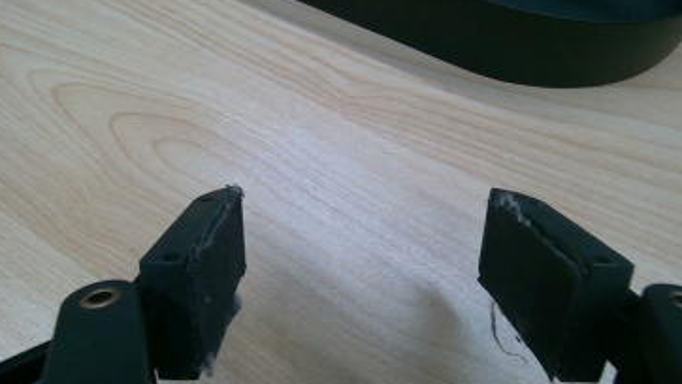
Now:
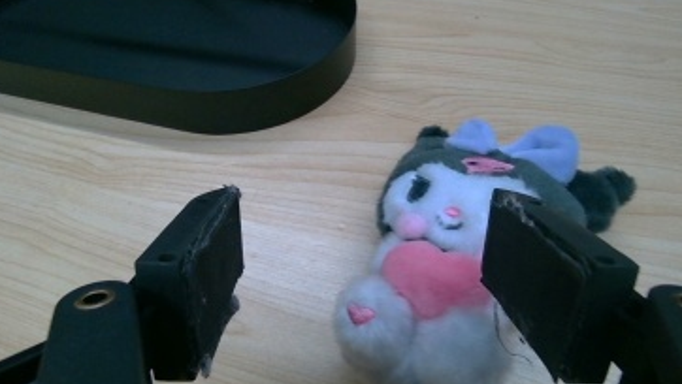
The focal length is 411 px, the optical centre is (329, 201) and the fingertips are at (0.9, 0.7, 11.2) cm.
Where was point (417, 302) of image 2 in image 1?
out of view
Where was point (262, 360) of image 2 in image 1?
out of view
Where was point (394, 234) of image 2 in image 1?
out of view
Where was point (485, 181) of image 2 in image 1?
out of view
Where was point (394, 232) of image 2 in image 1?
out of view
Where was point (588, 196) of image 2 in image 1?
out of view
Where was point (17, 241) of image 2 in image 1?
[238, 170]
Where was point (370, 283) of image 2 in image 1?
out of view
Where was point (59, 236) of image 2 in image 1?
[290, 173]
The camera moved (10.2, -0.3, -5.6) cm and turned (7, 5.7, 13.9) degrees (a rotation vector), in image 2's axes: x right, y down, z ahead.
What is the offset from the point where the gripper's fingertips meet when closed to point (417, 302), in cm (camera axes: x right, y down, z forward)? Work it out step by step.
Match in image 1: out of view, so can't triangulate
Depth ≈ 11.4 cm
Right of the camera = (x - centre x) · depth / focal length = (417 - 329) · 11.4 / 411 = 2.4 cm
Down from the camera = (y - centre y) · depth / focal length = (302 - 201) · 11.4 / 411 = 2.8 cm
From the fingertips = (right, down, depth) - fingertips = (2.4, 2.8, 11.4) - (0.9, 0.7, 11.2) = (1.5, 2.1, 0.2) cm
Is that point where the fingertips would close? no
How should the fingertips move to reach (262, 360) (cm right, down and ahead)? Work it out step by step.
Match in image 1: out of view, so can't triangulate
Depth ≈ 15.3 cm
Right of the camera = (x - centre x) · depth / focal length = (262 - 329) · 15.3 / 411 = -2.5 cm
Down from the camera = (y - centre y) · depth / focal length = (360 - 201) · 15.3 / 411 = 5.9 cm
From the fingertips = (right, down, depth) - fingertips = (-2.5, 5.9, 15.3) - (0.9, 0.7, 11.2) = (-3.4, 5.2, 4.1) cm
Is that point where the fingertips would close? no
